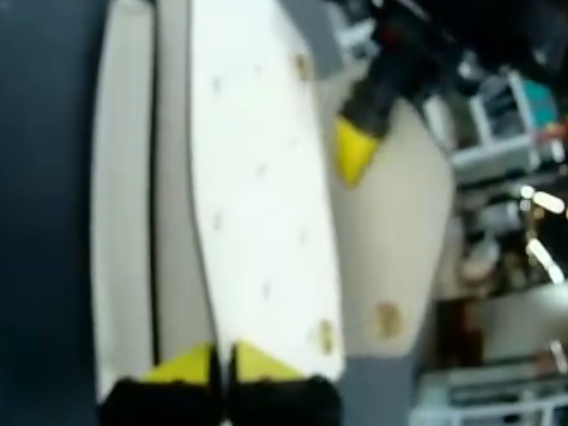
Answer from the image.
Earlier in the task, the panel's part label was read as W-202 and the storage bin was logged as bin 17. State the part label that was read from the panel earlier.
W-202

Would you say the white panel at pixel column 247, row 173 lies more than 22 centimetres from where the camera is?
No.

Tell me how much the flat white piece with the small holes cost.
I can't tell what it cost from the photo.

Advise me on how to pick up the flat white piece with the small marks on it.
Grip it gently by its edge and keep it level so that it doesn't bend or scrape against the pieces beside it.

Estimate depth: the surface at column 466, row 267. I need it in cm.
The depth of the surface at column 466, row 267 is 385.1 centimetres.

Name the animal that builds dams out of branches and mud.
The beaver

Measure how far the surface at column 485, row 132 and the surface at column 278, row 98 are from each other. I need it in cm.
The surface at column 485, row 132 and the surface at column 278, row 98 sit about 260.8 centimetres from each other.

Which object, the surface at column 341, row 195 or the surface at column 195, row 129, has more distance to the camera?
For the surface at column 341, row 195 versus the surface at column 195, row 129, the deeper object is the surface at column 341, row 195.

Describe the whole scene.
Long, flat white and beige pieces lie on a dark surface, with yellow-tipped black gripper fingers at the bottom edge. Another black tool with a yellow tip reaches in from the upper right. The background is a blurry, cluttered room with bright lights and pale frames or shelving.

